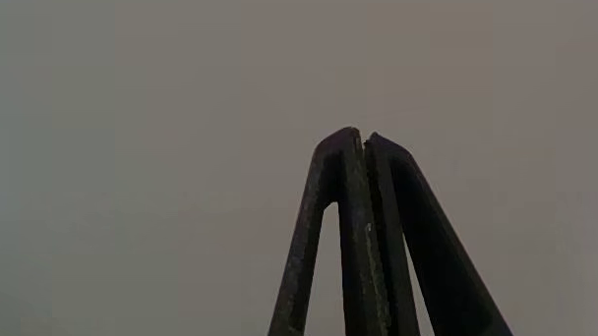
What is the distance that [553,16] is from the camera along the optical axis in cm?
44.7

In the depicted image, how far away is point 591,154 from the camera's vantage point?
0.520 m

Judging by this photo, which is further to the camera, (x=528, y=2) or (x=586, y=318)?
(x=586, y=318)

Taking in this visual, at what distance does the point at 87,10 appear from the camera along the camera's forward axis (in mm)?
470

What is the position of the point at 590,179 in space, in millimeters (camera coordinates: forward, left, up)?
(536, -250, -10)

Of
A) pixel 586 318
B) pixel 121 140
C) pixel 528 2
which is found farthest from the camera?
pixel 586 318

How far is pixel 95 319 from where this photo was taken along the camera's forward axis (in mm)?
710

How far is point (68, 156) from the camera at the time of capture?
56.2 centimetres

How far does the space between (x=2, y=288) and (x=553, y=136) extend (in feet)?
1.891

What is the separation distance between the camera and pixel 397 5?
45.2 centimetres

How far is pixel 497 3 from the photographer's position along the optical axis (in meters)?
0.445

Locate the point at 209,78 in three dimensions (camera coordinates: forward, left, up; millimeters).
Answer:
(500, 69, 70)

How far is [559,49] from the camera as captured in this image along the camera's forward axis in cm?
46.3

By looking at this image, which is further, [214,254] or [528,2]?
[214,254]

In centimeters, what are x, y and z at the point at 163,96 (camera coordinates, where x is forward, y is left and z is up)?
(51.4, 10.7, 5.6)

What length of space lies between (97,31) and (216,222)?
0.208 m

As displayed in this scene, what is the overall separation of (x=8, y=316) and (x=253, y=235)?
325 mm

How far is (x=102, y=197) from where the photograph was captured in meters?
0.590

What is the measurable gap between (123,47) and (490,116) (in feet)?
0.955

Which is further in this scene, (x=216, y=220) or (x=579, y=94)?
(x=216, y=220)

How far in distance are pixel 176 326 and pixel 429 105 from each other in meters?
0.388

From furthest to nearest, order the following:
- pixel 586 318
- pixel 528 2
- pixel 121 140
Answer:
1. pixel 586 318
2. pixel 121 140
3. pixel 528 2

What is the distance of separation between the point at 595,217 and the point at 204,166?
35.2 centimetres
